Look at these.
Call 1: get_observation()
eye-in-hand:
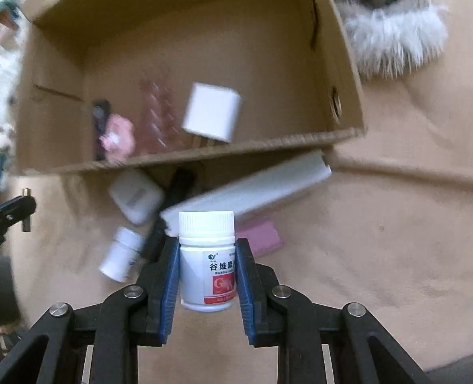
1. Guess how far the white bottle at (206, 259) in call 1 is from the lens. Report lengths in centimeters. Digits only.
10.6
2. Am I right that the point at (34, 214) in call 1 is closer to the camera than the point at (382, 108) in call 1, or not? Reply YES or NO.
NO.
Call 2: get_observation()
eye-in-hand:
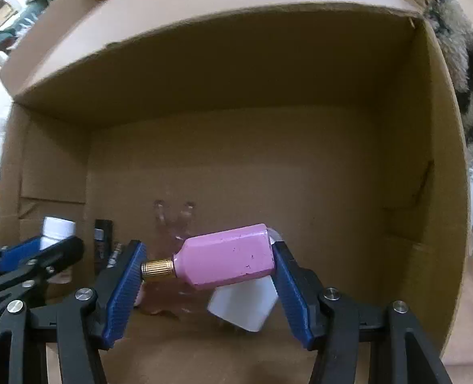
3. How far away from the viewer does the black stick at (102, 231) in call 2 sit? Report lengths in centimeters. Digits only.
20.2
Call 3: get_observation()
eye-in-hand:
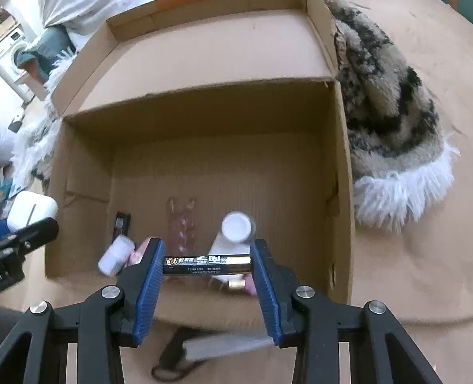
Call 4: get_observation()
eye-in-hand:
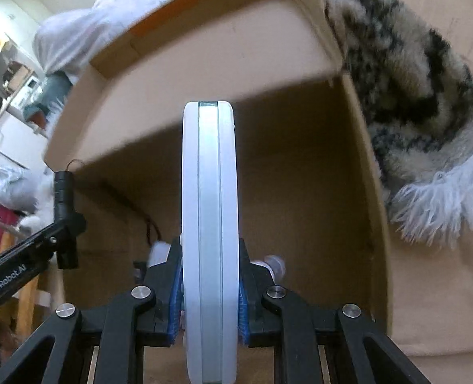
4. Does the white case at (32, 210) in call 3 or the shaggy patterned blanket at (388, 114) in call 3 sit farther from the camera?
shaggy patterned blanket
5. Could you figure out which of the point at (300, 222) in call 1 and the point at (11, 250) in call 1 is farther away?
point at (11, 250) in call 1
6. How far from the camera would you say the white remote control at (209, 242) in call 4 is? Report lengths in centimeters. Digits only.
9.0
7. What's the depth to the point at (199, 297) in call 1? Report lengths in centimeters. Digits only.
10.4
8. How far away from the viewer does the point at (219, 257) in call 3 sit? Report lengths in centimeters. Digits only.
11.7
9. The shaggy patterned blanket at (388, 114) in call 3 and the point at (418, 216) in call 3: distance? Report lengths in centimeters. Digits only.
11.7
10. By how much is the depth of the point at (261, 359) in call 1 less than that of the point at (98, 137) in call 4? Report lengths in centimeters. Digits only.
4.0
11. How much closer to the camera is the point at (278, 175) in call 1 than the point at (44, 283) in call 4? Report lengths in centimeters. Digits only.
102.4
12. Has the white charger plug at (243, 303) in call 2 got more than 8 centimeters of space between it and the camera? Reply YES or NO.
YES.
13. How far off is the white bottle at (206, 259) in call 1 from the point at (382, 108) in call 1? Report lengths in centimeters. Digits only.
20.4
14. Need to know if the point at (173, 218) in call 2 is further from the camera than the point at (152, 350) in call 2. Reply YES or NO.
YES.
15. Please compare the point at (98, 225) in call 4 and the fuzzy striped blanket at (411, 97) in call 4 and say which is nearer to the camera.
fuzzy striped blanket at (411, 97) in call 4
